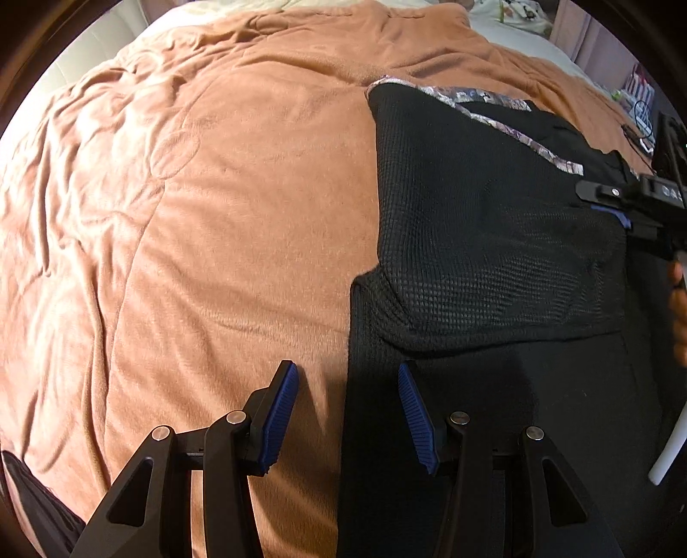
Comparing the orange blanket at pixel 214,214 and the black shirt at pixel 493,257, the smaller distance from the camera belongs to the black shirt.
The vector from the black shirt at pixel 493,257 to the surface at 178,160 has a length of 25.0 cm.
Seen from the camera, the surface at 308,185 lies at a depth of 15.9 cm.
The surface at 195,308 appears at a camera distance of 13.6 cm.
